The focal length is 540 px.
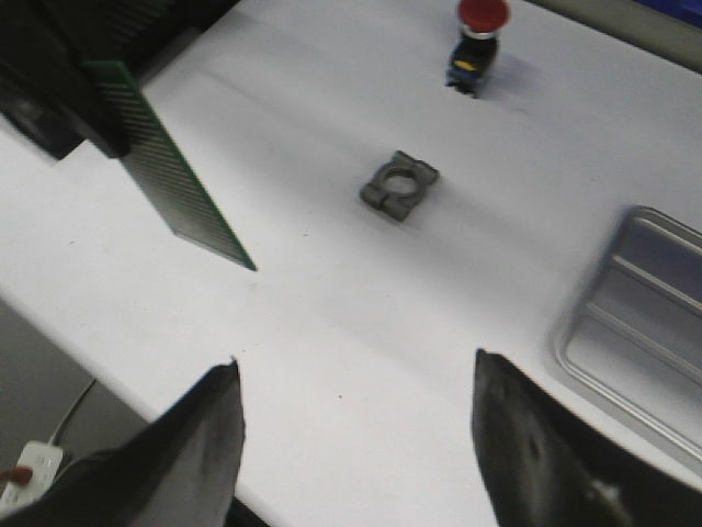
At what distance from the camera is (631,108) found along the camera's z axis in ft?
1.49

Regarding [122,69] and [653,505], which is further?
[122,69]

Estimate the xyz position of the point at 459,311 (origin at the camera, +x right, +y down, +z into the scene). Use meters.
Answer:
(0.078, 0.042, 0.379)

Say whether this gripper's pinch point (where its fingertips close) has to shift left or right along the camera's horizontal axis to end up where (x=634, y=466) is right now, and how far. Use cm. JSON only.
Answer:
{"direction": "right", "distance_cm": 3.5}

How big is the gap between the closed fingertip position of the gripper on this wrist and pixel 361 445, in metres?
0.24

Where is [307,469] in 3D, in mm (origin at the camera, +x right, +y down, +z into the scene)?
(-25, 135, 336)

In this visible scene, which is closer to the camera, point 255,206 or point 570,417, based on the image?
point 570,417

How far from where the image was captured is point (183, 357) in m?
0.37

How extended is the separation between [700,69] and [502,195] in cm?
22.2

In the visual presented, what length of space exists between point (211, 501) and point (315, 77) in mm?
430

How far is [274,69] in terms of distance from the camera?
480 millimetres

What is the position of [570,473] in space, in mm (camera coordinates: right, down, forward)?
(29, 29, 71)

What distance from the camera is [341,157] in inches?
17.25

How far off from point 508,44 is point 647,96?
125mm

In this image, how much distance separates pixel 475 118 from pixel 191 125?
0.24 m

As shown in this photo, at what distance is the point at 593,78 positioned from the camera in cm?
46.8

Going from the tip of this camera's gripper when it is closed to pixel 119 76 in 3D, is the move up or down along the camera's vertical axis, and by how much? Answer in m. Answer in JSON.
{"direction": "up", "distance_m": 0.080}

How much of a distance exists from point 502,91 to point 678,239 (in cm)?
18.0

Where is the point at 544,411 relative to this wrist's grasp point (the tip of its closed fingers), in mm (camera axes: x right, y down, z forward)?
(29, -6, -29)

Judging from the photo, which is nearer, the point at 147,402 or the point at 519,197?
the point at 147,402

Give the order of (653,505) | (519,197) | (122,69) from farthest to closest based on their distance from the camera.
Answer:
(519,197), (122,69), (653,505)

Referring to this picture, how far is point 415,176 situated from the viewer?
0.42 m

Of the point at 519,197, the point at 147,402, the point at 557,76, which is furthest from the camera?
the point at 557,76

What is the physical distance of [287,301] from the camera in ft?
1.26

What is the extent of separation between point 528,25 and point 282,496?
17.38 inches

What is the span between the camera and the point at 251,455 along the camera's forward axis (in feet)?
1.12

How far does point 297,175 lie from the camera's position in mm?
432
